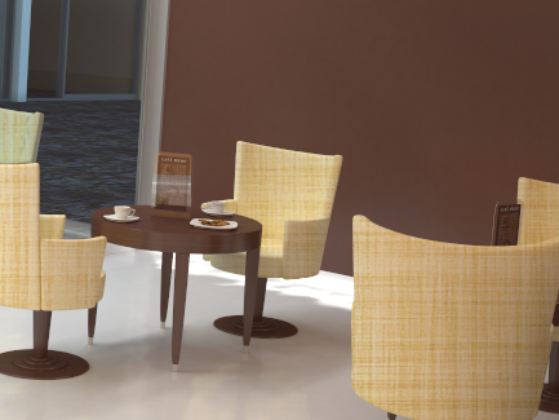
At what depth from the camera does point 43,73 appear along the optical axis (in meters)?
7.37

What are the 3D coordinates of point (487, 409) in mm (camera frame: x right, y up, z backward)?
(699, -673, -4041)

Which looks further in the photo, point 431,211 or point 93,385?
point 431,211

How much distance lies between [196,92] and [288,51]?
0.81 m

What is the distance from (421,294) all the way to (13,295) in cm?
199

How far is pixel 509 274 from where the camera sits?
3.92 m

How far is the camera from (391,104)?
7.45 m

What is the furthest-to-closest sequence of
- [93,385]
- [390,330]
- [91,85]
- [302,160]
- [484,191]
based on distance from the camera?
[91,85] → [484,191] → [302,160] → [93,385] → [390,330]

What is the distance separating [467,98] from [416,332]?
11.1ft

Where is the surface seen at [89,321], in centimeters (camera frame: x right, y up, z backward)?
(-97, -57, -585)

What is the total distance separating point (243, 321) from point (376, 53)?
2.32 meters

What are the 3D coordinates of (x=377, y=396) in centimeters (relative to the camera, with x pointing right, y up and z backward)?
(34, -66, -415)

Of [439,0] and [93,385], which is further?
[439,0]

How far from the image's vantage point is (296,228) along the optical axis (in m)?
6.15

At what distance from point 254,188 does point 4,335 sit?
1739 mm

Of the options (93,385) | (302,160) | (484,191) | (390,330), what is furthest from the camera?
(484,191)

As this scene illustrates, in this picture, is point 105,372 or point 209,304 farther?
point 209,304

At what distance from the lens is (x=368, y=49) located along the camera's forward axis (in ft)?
24.6

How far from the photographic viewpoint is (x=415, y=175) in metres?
7.39

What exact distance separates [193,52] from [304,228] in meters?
2.51

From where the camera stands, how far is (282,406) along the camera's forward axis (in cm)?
519

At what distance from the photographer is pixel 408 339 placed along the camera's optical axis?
158 inches

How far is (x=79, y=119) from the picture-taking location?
7751 mm
